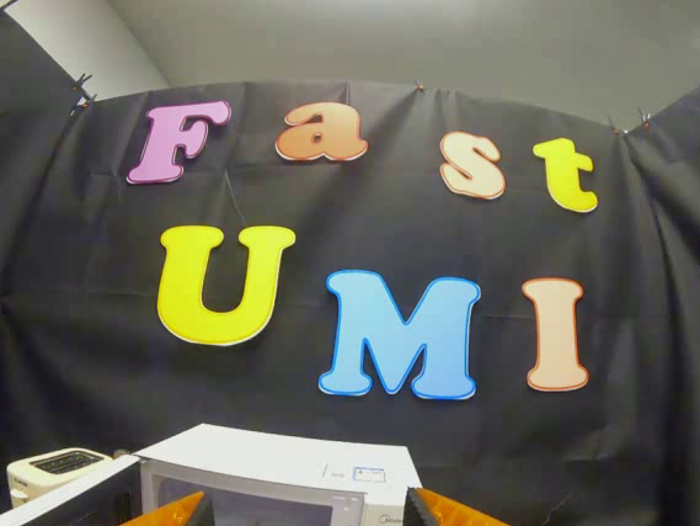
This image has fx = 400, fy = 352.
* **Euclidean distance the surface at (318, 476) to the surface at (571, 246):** 86.8 centimeters.
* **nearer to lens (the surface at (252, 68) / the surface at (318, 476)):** The surface at (318, 476).
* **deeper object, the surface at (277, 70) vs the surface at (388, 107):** The surface at (277, 70).
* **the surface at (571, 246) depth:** 92.5 centimeters.
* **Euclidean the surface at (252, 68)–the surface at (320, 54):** 47.6 centimeters.
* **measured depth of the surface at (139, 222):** 91.3 centimeters.
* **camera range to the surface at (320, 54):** 227.4 centimeters.
